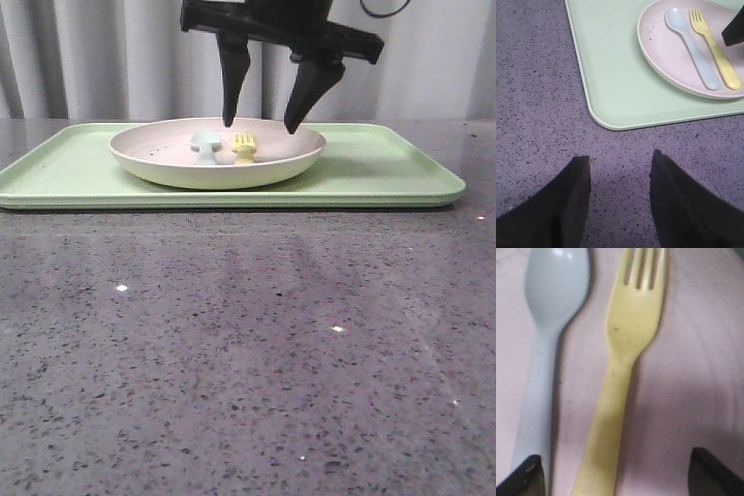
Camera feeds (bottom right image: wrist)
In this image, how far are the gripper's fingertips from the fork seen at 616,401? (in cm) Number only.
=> 4.5
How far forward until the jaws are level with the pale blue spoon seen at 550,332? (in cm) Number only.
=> 5.7
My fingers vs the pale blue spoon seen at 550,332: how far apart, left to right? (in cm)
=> 3.3 left
